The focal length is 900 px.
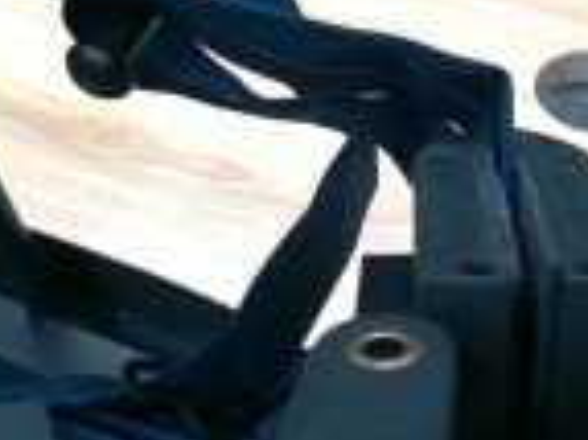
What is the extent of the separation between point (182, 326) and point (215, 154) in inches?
3.43

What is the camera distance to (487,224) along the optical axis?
89 millimetres

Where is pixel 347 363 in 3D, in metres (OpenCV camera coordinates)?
(0.005, 0.012, 0.072)

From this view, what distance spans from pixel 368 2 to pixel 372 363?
347 mm

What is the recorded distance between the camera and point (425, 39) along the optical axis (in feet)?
1.248

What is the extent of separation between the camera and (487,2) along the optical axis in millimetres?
394

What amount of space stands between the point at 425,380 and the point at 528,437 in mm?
21

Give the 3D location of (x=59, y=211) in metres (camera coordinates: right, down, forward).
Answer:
(-0.083, -0.003, 0.339)

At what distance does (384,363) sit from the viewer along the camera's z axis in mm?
73

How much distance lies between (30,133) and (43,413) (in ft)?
0.416

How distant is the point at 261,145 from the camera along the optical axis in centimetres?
34.9

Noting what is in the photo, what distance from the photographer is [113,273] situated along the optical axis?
0.286 m

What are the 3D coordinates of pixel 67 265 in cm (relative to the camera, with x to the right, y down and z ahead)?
(-6.9, 1.4, 29.3)

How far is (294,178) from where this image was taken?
33.7 centimetres

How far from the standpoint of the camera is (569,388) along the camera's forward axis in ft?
0.260

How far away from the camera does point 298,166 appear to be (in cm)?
34.1
